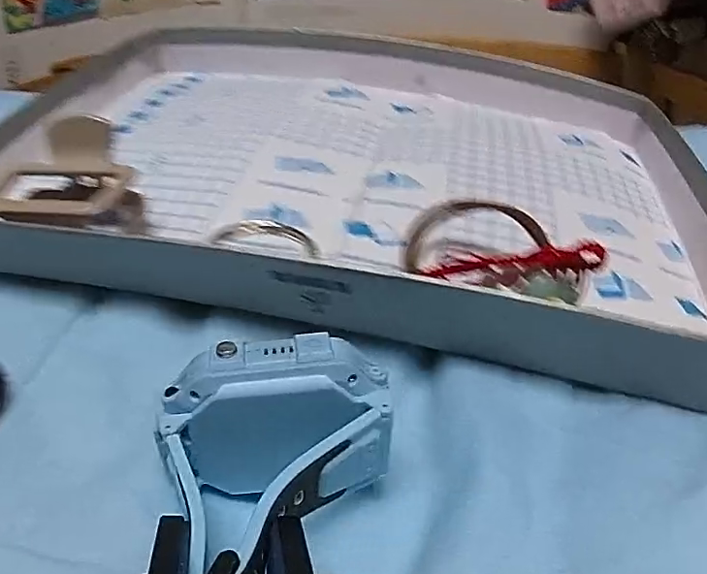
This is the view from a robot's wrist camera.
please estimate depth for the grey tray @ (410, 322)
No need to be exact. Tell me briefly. Estimated at 19cm.
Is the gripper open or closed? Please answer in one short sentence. The gripper is open, with a gap between its two black fingertips.
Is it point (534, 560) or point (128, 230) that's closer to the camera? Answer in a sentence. The nearer one is point (534, 560).
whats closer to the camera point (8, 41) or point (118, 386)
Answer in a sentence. Point (118, 386) sits closer.
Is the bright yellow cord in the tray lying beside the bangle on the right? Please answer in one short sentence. The cord beside the bangle on the right is red, not yellow.
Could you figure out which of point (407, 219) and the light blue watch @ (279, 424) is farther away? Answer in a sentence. It's point (407, 219).
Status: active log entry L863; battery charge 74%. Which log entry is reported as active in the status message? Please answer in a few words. Log entry L863
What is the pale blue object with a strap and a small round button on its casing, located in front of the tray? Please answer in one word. Watch
